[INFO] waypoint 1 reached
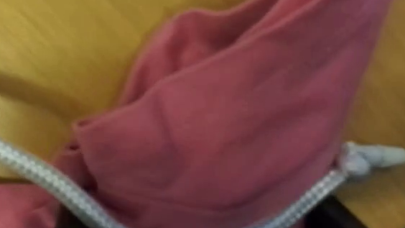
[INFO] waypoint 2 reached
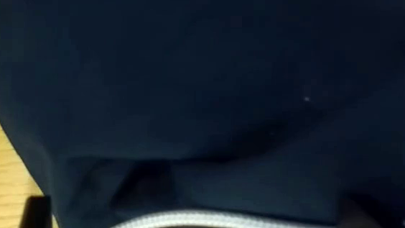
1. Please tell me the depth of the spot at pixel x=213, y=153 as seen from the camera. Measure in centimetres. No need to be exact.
19
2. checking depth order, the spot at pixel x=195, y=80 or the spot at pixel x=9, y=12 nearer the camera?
spot at pixel x=195, y=80
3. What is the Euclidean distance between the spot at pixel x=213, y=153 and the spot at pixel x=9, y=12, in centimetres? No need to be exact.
12
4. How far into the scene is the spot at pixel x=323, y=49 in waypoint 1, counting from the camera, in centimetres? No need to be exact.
14
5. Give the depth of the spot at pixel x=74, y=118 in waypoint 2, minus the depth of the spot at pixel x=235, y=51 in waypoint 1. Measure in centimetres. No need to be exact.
8
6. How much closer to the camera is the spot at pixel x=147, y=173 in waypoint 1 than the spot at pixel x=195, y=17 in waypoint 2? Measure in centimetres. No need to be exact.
5
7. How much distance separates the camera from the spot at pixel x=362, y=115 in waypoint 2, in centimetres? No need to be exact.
15
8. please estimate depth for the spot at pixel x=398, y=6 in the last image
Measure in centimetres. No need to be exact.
15
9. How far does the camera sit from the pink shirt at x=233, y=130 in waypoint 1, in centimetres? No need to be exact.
14
